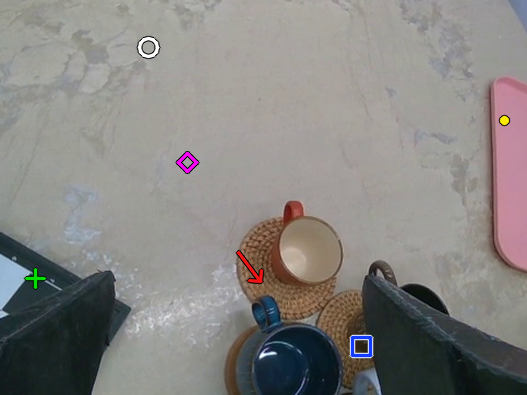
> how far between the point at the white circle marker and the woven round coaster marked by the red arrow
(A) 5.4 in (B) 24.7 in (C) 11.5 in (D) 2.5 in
C
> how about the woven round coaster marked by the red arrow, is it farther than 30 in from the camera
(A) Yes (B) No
B
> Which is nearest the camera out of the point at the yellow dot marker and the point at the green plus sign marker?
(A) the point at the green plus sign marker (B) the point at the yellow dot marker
A
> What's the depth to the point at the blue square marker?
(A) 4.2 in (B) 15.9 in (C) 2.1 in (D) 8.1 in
B
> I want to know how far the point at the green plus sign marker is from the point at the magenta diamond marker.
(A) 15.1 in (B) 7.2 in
B
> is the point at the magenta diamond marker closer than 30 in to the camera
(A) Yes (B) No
A
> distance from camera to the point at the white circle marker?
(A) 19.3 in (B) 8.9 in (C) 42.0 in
A
